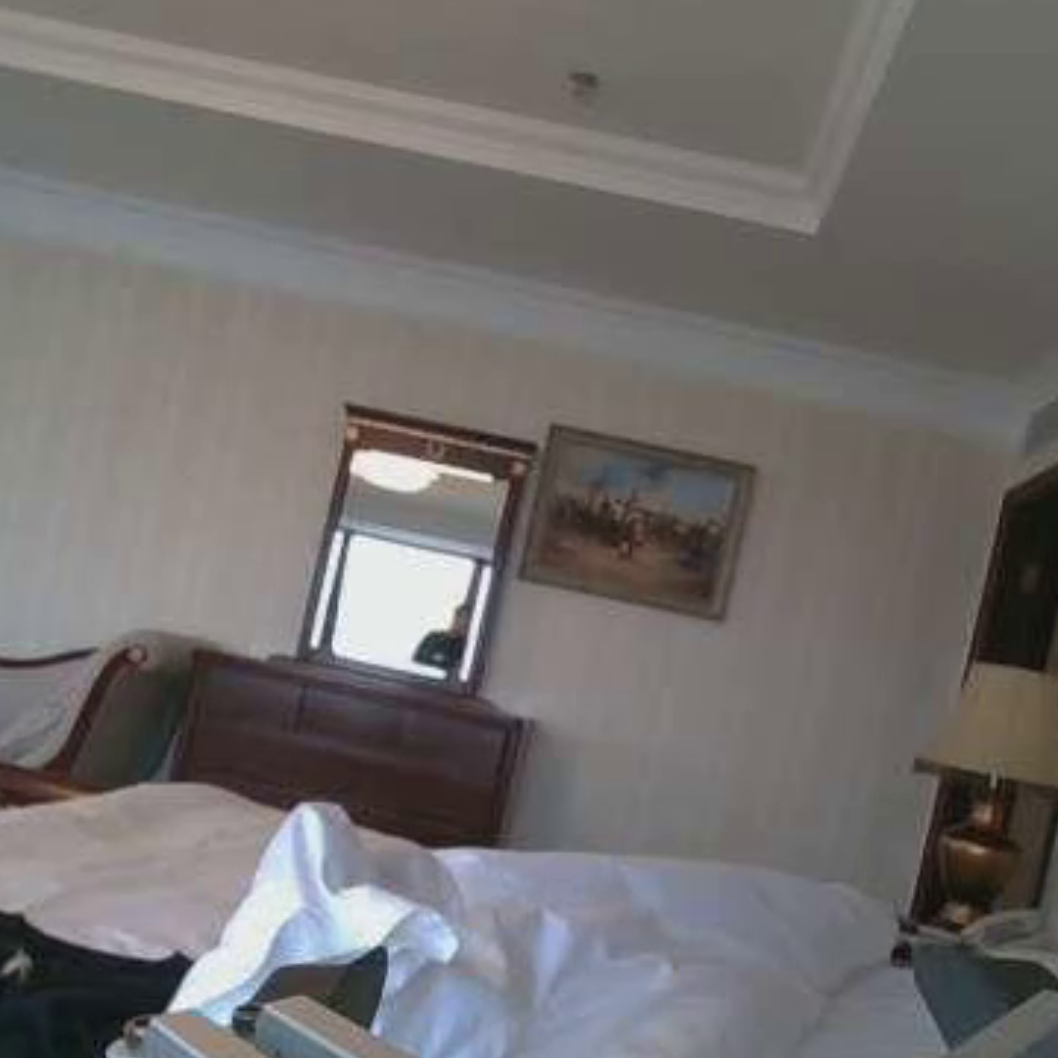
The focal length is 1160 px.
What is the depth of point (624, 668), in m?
4.245
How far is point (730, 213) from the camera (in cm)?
331.2
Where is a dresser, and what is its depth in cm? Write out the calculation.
Pixel: (412, 759)
Endpoints: (188, 710), (509, 785)
Size in pixels = √((509 - 188)² + (785 - 710)²) = 330 px
Real size ≈ 109.0 cm
Distance from the camera = focal length × real size / size in pixels = 1160 × 109.0 / 330 = 383.2 cm
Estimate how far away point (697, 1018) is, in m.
1.124
